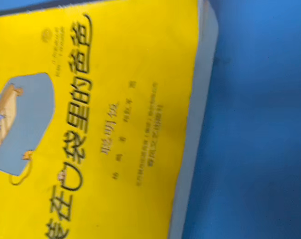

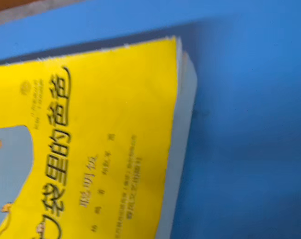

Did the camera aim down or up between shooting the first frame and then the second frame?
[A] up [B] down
[A] up
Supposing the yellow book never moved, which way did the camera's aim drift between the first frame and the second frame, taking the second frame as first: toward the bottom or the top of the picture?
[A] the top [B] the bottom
[B] the bottom
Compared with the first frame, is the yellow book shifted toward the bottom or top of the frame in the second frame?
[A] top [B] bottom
[B] bottom
